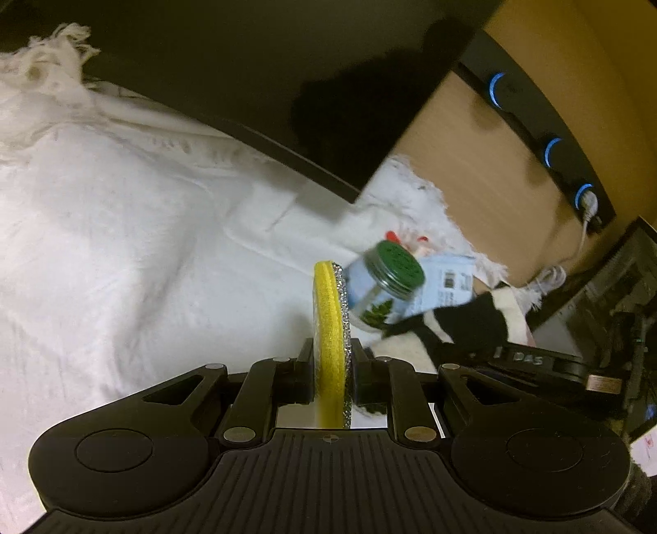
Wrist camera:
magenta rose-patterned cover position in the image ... not in frame
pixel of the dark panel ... x=246, y=81
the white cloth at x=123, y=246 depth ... 18.3 centimetres
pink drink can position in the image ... not in frame
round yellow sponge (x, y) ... x=329, y=328
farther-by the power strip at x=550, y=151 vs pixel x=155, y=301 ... 18.9 centimetres
